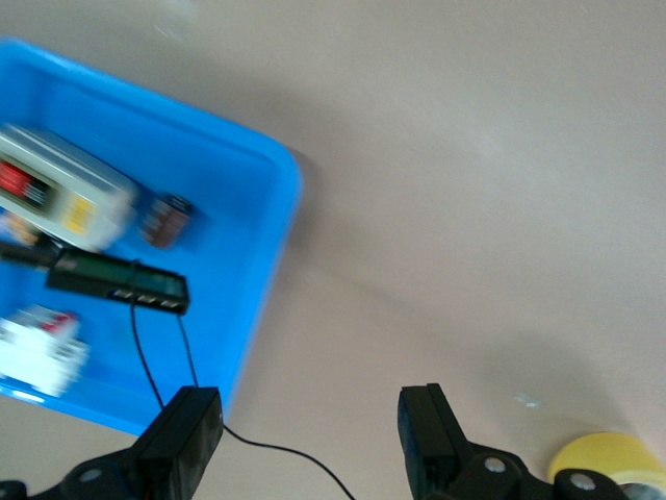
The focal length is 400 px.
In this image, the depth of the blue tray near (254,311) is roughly 362 mm.
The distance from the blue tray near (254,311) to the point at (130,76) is 223 mm.
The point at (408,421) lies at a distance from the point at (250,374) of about 322 mm.
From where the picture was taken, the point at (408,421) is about 127 mm away.
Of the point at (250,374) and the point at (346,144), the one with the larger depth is the point at (250,374).
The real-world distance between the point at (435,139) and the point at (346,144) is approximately 75 mm.
